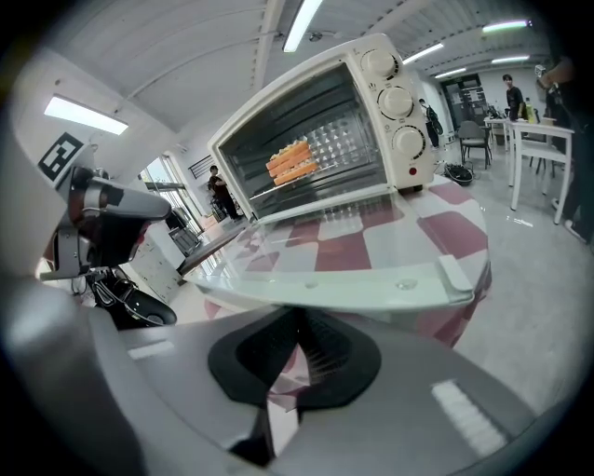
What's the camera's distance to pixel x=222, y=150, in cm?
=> Approximately 28.4 cm.
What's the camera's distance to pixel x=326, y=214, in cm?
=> Approximately 28.4 cm.
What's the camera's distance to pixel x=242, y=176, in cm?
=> Approximately 33.6 cm.
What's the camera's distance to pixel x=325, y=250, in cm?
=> Approximately 19.1 cm.
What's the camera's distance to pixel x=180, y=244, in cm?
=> Approximately 297.3 cm.
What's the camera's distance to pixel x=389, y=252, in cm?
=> Approximately 13.5 cm.
